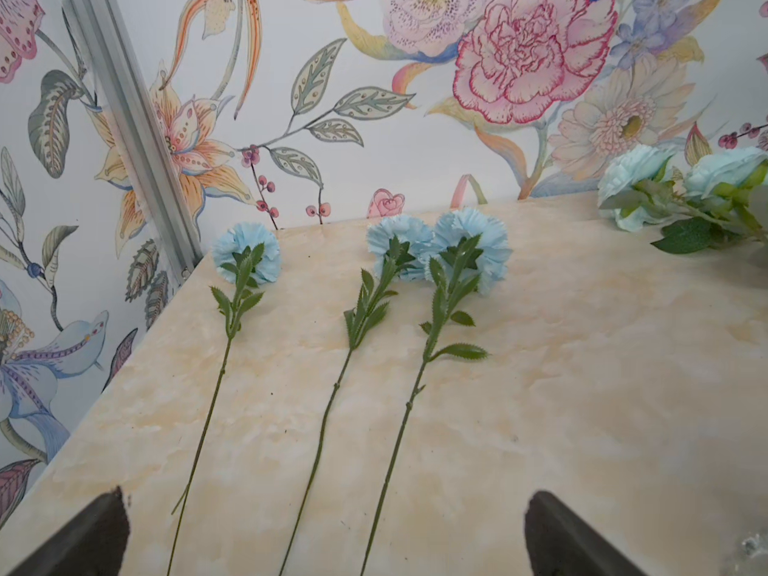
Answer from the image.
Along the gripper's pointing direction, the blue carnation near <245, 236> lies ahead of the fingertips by three hundred thirty-one millimetres.
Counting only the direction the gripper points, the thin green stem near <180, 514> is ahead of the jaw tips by eighty-eight millimetres.
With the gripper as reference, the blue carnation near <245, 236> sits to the left.
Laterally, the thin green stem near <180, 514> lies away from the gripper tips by eighty-two millimetres to the left.
